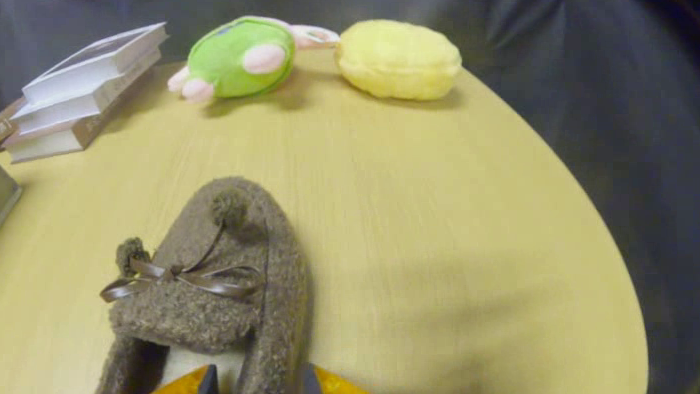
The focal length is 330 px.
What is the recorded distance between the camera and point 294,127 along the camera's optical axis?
35.3 centimetres

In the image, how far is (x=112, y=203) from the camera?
25.0 centimetres

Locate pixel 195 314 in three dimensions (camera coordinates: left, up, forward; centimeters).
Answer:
(6.5, -5.8, 12.1)

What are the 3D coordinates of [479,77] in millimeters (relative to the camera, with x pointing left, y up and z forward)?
(-361, 370, 776)

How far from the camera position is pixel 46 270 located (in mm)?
185

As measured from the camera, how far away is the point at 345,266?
0.218 meters

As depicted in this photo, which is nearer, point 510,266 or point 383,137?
point 510,266

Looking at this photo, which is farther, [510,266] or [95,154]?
[95,154]

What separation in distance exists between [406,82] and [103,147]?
388 millimetres

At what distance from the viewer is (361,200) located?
271 millimetres

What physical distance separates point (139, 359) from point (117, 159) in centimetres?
28.2

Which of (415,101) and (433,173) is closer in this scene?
(433,173)

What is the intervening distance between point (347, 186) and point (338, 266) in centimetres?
9.2

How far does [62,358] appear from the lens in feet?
0.439

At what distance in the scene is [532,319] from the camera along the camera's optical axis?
196mm

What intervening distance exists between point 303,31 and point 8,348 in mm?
523

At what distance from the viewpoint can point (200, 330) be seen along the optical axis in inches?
4.58
